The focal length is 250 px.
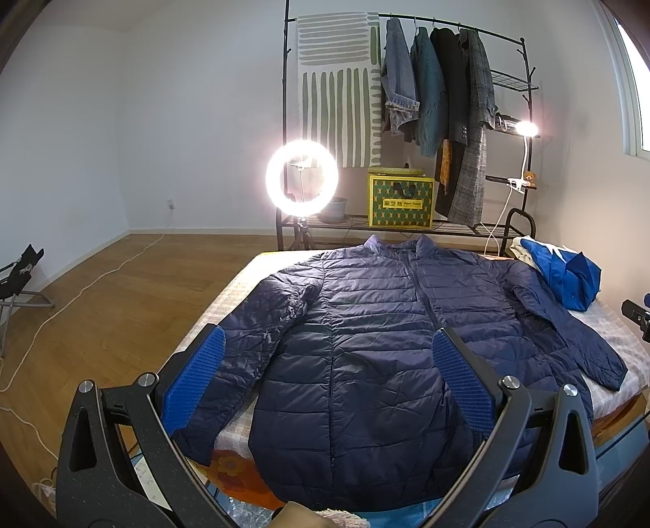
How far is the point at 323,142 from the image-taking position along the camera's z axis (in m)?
1.212

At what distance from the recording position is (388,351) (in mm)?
387

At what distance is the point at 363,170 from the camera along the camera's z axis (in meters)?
1.326

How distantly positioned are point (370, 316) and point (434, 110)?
928mm

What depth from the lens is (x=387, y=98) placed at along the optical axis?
0.891 metres

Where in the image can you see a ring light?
(302, 177)

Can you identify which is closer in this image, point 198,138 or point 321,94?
point 321,94

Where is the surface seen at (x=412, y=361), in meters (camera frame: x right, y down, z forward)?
(0.134, 0.160, 0.354)

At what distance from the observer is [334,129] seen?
3.862ft

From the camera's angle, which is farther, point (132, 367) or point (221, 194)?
point (221, 194)

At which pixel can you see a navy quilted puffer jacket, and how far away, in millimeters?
(366, 325), 456 millimeters

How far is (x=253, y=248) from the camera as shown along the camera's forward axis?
1.737 m

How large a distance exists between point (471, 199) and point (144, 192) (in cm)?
273.5

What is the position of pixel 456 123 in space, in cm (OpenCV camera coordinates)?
(56.1, -58.6, 86.9)

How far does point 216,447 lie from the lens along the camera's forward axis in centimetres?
26.4

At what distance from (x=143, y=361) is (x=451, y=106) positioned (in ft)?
5.612

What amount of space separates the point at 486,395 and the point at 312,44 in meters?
1.508

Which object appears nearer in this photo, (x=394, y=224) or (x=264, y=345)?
(x=264, y=345)

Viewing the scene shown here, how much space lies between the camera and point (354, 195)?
4.641 feet
